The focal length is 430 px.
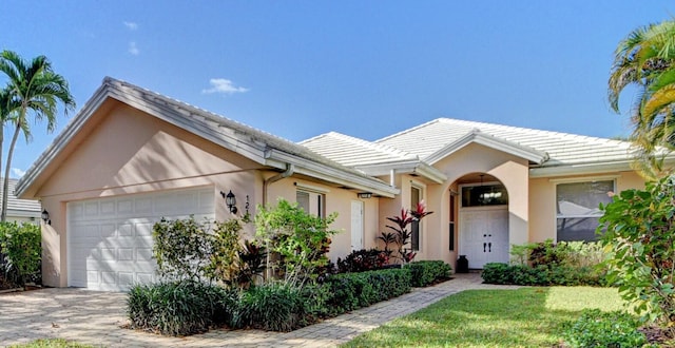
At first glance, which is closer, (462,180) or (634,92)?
(634,92)

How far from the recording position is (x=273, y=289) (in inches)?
288

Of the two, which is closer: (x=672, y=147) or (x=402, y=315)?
(x=402, y=315)

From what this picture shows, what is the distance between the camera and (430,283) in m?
13.0

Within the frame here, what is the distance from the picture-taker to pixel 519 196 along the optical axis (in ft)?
46.7

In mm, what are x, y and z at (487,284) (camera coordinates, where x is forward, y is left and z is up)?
(13078, -4525, -3318)

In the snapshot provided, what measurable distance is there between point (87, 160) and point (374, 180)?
25.8ft

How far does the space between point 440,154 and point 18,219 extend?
65.8 ft

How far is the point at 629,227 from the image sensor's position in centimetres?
486

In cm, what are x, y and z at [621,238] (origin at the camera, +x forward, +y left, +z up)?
(507, -331, -76)

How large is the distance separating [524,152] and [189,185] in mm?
10321

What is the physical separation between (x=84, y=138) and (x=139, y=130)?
2.36 metres

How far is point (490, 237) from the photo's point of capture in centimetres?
1669

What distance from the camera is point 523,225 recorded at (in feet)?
46.3

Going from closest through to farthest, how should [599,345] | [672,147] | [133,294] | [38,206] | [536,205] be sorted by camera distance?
[599,345] < [133,294] < [672,147] < [536,205] < [38,206]

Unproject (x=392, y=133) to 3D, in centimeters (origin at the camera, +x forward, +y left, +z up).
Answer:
(2072, -264, 194)

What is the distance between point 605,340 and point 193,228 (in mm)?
6247

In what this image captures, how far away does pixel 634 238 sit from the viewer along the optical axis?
4.88 meters

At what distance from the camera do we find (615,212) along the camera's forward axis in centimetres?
489

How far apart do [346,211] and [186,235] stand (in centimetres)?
510

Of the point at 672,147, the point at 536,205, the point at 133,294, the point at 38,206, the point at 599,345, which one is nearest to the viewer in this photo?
the point at 599,345

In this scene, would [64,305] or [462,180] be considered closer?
[64,305]

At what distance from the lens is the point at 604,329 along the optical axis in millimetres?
4871
